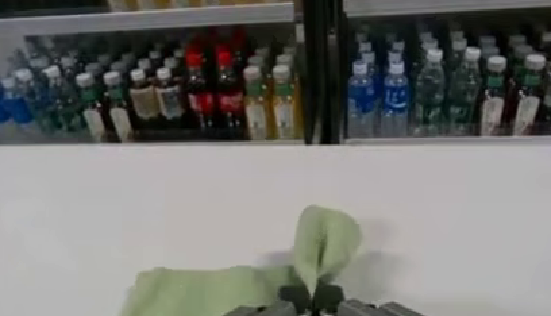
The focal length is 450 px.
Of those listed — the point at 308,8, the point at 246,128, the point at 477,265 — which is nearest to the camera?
the point at 477,265

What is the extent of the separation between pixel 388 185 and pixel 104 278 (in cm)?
17.4

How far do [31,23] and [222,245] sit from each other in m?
1.06

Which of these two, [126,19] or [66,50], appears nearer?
[126,19]

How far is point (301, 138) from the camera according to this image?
1.13 metres

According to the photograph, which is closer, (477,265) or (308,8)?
(477,265)

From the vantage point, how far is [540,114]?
1.00 metres

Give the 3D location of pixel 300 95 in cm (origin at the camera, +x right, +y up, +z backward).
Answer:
(6.2, 15.0, -109.9)

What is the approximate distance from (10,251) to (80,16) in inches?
36.09

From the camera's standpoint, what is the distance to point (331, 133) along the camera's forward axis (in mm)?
1058

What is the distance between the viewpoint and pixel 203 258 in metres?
0.25

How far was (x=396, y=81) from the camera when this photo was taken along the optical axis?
1027 millimetres

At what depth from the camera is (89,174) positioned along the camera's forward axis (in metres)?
0.33

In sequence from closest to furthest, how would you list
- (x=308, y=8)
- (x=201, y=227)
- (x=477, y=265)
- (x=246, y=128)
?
(x=477, y=265), (x=201, y=227), (x=308, y=8), (x=246, y=128)

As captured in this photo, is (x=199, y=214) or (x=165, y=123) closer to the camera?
(x=199, y=214)

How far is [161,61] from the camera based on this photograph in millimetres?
1211

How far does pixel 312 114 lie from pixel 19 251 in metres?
0.83

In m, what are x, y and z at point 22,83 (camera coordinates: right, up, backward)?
(-0.648, 0.189, -1.199)

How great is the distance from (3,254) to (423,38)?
3.354 ft

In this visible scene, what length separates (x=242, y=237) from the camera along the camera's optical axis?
25.6 centimetres

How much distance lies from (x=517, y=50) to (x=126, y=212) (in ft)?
3.29

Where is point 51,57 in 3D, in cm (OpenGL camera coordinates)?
(-61.4, 27.4, -129.2)

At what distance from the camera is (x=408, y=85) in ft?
3.40
